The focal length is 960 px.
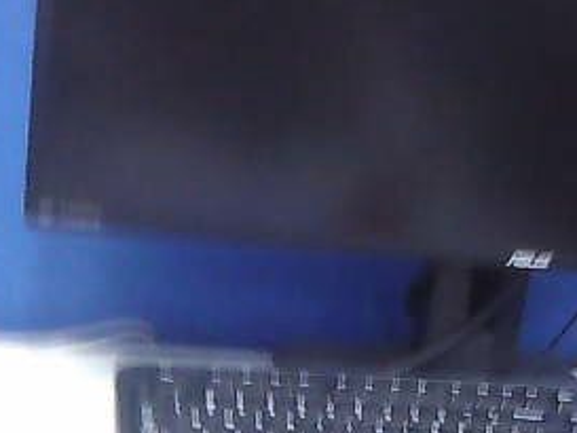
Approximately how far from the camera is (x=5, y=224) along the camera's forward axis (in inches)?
26.90

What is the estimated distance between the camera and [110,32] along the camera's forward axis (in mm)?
510

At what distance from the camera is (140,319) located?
724 millimetres

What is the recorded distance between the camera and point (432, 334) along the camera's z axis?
26.28 inches

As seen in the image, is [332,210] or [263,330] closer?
[332,210]

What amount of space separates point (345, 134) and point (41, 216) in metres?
0.172

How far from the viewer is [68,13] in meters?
0.504

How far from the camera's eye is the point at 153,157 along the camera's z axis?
1.766 feet

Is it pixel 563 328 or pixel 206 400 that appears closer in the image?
pixel 206 400

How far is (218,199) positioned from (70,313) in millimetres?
213

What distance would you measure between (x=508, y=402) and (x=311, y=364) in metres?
0.146

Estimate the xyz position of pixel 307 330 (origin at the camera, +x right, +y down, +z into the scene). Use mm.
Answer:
(15, 90, 752)

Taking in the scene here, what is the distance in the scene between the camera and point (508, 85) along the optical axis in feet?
1.839

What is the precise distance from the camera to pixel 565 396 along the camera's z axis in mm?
652

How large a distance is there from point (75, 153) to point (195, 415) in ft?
0.532

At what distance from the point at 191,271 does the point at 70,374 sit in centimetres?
12.2

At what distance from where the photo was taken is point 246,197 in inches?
21.90

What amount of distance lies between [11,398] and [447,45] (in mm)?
336

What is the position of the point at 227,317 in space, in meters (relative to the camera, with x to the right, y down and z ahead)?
(-0.047, 0.078, 0.736)

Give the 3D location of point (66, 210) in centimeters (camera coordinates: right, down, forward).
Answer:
(-11.9, -0.3, 53.8)
